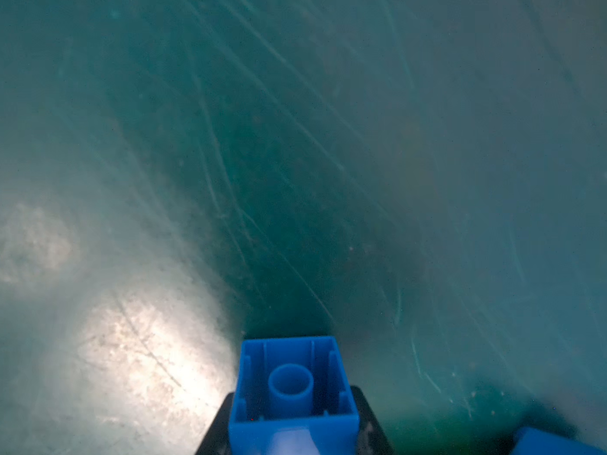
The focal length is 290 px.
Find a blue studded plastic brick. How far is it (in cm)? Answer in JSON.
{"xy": [293, 421], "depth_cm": 7.0}
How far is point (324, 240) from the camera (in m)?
0.093
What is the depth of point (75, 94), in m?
0.074
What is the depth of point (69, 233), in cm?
8.3
